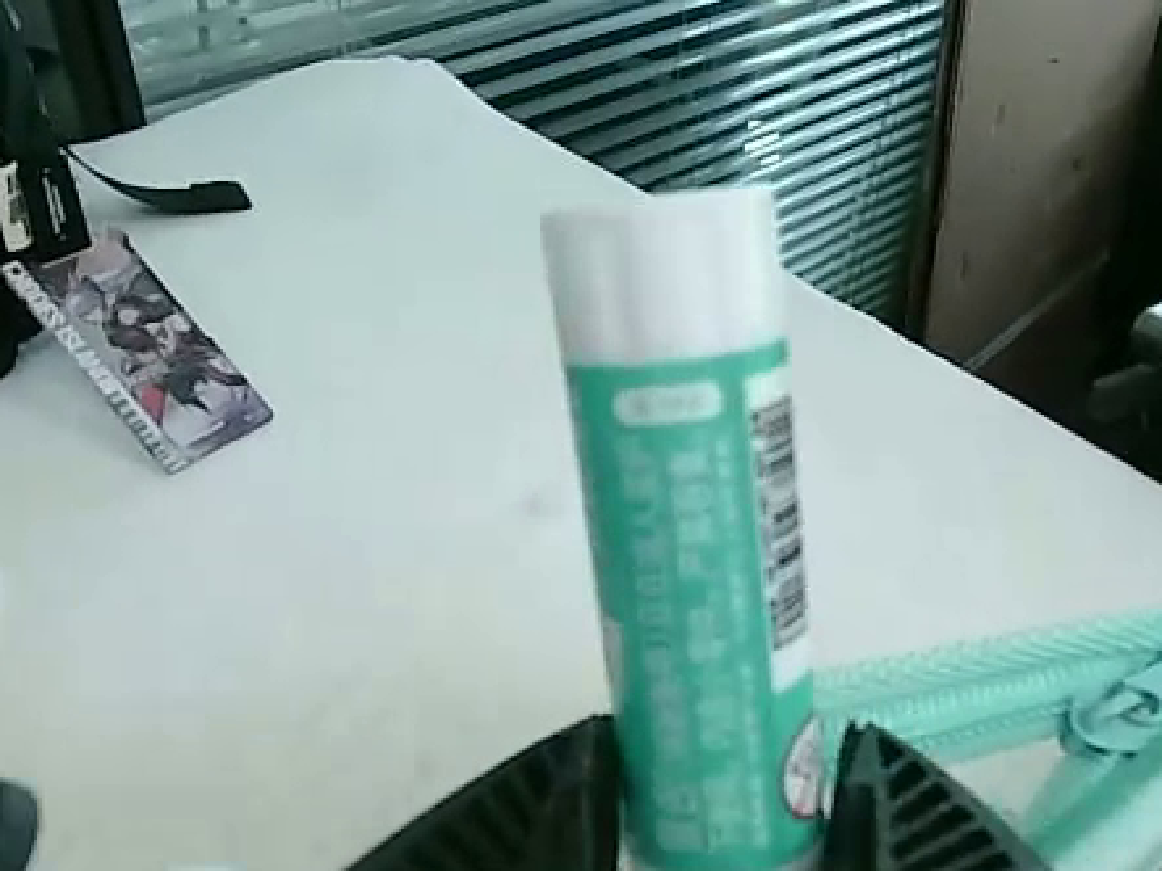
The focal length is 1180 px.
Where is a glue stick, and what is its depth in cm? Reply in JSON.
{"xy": [657, 512], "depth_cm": 11.9}
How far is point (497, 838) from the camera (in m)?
0.11
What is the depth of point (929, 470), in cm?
45.7
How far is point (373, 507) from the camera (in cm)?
41.6
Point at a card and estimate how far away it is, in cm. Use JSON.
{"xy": [161, 371], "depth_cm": 43.8}
